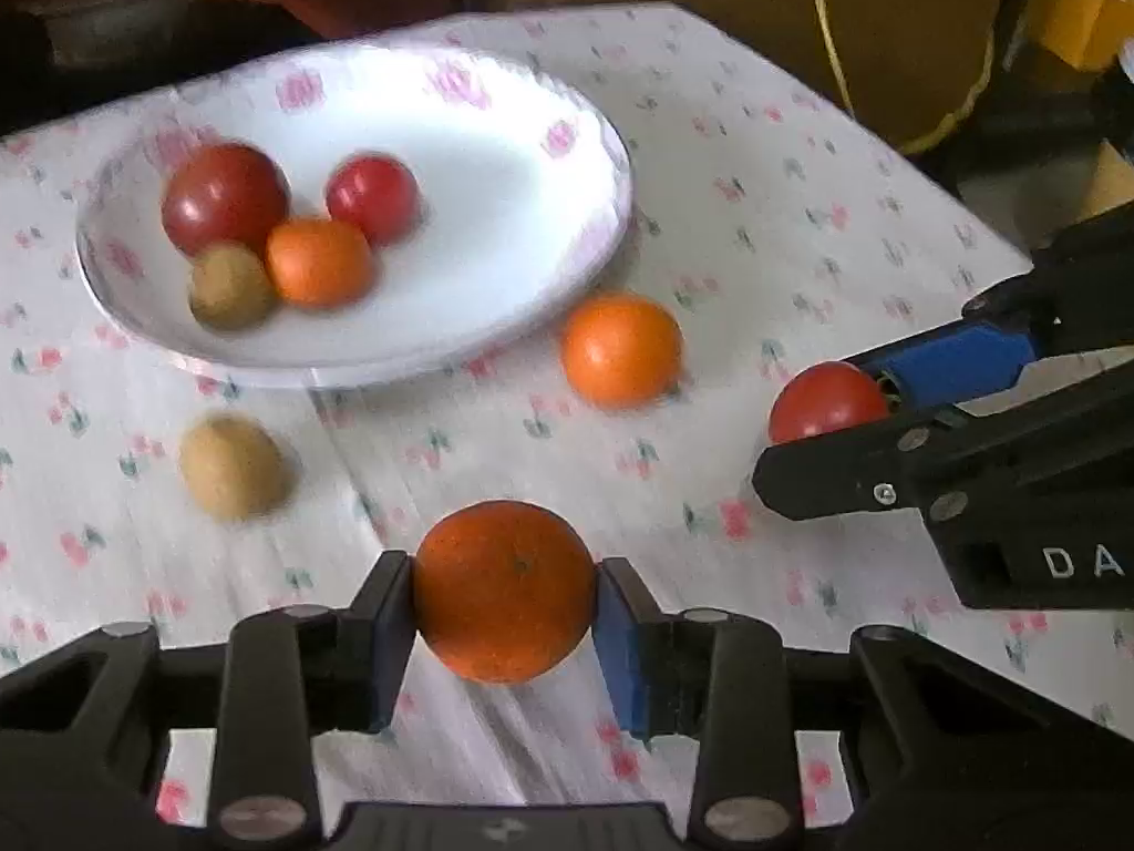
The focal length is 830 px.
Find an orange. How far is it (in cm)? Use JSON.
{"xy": [502, 588], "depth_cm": 13.9}
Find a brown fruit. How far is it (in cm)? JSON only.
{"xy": [232, 465], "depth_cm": 19.7}
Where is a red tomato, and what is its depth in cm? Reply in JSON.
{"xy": [825, 399], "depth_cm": 17.7}
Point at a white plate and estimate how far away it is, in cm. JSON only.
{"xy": [496, 132], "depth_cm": 30.7}
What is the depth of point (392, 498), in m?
0.215
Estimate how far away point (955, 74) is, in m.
0.593
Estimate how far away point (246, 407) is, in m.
0.234
